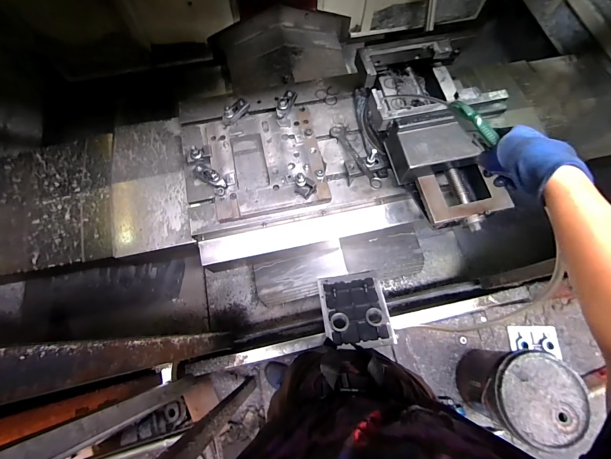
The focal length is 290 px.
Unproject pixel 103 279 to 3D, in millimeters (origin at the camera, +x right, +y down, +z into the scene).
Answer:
(-830, 207, 1192)

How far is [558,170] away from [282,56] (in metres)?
1.28

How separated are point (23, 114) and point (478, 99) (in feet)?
5.50

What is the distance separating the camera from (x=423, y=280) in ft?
3.78

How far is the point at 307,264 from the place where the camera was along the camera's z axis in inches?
41.68

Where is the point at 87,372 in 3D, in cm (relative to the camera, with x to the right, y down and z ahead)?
(-23.7, 15.5, 31.5)

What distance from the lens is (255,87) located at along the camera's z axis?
54.24 inches

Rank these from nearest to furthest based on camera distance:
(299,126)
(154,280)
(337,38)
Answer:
(299,126), (154,280), (337,38)

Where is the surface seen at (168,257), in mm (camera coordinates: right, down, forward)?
(-579, 118, 1226)

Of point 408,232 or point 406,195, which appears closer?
point 406,195

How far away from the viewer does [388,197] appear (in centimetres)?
88.3

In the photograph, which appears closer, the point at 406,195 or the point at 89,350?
the point at 89,350

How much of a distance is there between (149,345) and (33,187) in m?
0.85

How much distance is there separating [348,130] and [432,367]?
3.455ft

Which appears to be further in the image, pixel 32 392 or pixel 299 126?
pixel 299 126

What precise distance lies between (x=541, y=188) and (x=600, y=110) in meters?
1.24

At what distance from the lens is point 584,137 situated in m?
1.10

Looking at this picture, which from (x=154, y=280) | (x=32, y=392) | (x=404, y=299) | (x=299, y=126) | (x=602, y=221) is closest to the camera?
(x=32, y=392)

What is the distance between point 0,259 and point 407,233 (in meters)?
1.33

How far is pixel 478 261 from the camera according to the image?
1.21 meters

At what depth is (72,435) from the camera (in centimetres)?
29.8

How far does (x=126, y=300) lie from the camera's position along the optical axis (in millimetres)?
1180

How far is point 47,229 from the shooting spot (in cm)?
88.3
